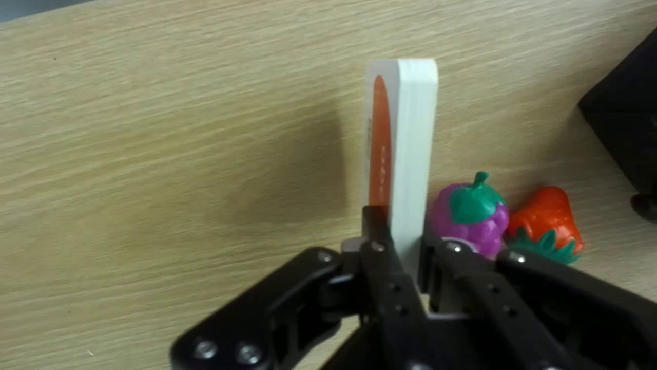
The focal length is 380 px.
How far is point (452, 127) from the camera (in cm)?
25.3
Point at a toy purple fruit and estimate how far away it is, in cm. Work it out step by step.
Pixel: (468, 209)
Opposite edges: (439, 193), (507, 224)
Apparent size = sqrt((507 - 439)**2 + (224 - 193)**2) = 75 px
Actual size ~ 4.4 cm
Distance from the camera = focal length * actual size / apparent size = 380 * 4.4 / 75 = 22.3 cm
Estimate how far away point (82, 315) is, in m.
0.27
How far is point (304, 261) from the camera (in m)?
0.12
